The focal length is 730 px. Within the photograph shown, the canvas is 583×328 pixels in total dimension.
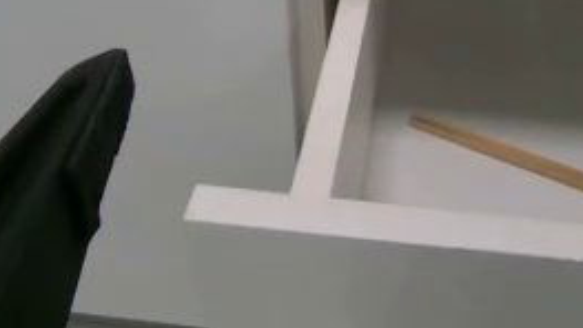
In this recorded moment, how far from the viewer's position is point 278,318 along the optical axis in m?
0.302

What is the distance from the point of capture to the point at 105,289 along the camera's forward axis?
0.663 meters

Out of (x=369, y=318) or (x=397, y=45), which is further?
(x=397, y=45)

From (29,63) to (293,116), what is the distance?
0.180m

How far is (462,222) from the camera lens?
259 mm

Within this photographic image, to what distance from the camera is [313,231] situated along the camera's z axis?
10.30 inches

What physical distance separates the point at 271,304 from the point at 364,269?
0.047 metres

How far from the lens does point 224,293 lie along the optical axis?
0.297 meters

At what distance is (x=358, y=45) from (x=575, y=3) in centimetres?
32.1

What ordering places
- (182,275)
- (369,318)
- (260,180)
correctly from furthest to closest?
(182,275)
(260,180)
(369,318)

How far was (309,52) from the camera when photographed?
45.4 cm

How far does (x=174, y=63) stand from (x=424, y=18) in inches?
9.44

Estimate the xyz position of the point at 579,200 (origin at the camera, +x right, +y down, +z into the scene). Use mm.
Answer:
(195, 25, 474)

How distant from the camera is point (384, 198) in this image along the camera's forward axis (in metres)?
0.486

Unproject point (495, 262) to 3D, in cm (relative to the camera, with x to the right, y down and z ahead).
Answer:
(7.3, 3.5, 25.5)

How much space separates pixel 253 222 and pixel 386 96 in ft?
0.997

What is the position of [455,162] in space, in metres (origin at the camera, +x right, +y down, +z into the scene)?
(0.117, 0.000, 0.503)

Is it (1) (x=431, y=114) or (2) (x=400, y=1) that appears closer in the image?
(1) (x=431, y=114)

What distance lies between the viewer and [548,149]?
0.506 m

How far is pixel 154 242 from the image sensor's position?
1.991 feet

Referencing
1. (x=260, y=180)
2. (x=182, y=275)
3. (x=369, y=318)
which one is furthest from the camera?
(x=182, y=275)

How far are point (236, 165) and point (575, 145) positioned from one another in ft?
0.804
